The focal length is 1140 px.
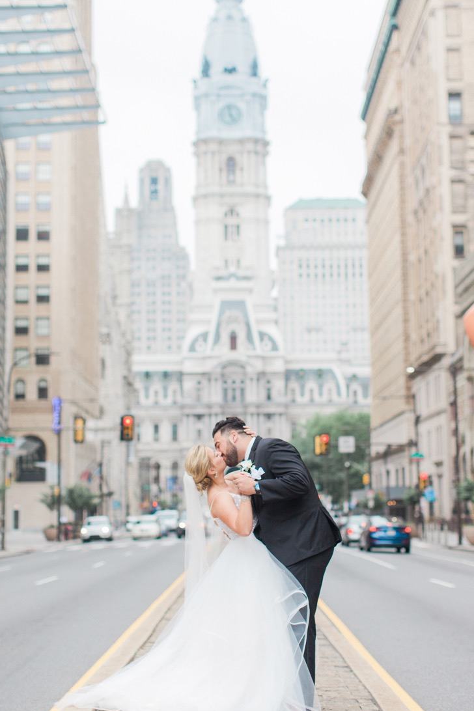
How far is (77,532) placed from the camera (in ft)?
231

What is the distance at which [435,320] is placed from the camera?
7318cm

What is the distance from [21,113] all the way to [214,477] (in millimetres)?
59167

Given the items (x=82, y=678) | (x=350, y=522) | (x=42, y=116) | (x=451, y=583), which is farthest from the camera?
(x=42, y=116)

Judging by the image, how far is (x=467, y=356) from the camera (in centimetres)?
6042

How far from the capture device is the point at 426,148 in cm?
7610

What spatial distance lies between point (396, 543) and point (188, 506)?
107 feet

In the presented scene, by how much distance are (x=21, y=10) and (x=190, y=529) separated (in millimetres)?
41809

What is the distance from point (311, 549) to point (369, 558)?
28.0 meters

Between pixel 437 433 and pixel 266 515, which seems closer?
pixel 266 515

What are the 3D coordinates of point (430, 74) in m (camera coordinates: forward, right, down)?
(73.95, 12.61, -18.29)

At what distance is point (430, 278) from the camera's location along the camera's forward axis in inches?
2997

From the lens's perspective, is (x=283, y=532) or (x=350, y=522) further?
(x=350, y=522)

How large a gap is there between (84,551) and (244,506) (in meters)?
38.9

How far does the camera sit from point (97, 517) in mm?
64680

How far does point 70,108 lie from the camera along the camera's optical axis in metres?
56.9

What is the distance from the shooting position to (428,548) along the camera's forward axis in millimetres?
46935

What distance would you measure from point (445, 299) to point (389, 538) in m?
32.7

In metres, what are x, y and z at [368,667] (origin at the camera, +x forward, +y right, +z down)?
(10.60, 1.22, 2.88)

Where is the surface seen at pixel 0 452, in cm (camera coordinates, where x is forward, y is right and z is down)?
(6293, -1300, 534)

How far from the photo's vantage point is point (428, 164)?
75806mm

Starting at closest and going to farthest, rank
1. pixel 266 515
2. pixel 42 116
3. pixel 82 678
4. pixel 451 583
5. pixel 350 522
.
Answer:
pixel 266 515 < pixel 82 678 < pixel 451 583 < pixel 350 522 < pixel 42 116

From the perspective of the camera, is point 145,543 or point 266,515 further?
point 145,543
